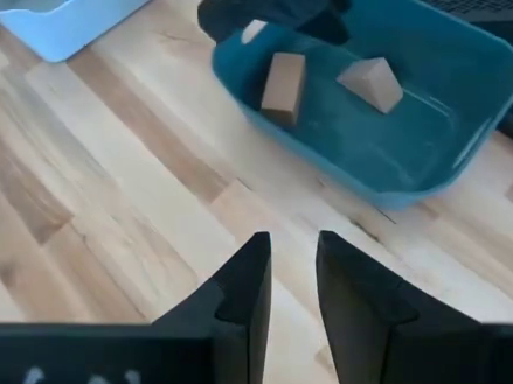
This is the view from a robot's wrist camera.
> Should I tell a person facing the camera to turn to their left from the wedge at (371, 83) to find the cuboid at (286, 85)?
no
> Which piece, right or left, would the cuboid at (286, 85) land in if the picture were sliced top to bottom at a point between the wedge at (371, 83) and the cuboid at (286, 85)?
left
